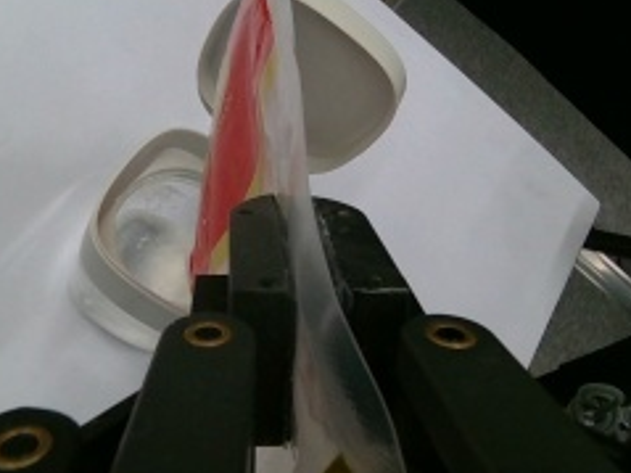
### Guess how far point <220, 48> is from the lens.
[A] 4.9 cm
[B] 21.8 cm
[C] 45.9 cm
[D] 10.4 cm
B

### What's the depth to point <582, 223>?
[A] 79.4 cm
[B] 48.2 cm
B

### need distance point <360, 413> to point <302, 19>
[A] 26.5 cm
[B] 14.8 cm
B

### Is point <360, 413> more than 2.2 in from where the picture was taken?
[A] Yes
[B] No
A

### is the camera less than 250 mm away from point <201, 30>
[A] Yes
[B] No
B

